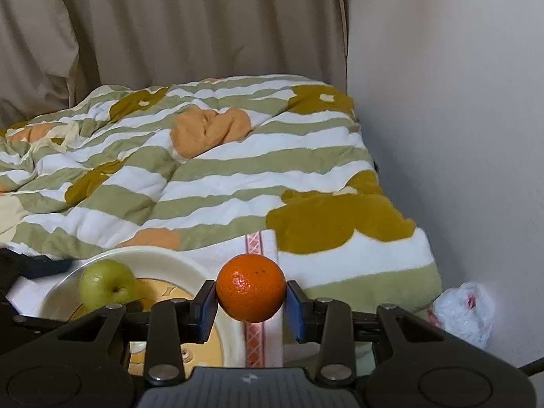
**Suppose the planner flips the frame vertically. Which side, left or right, holds the bowl at (149,262)?**
left

**After swapping the positions of the orange at (249,283) and the green apple in an editor, which side of the orange at (249,283) is the green apple on, left or right?**
right

**If you stood beside the camera facing the same way as the lens, which side is the green apple on, left or right?**
left

**Were both items moved onto the same ray from the camera without changing their distances, which would be the occluded one, the green apple or the orange at (249,283)?**
the green apple

**At a constant speed, which of the green apple or the orange at (249,283) would the camera reach later if heading straight for it?**
the green apple

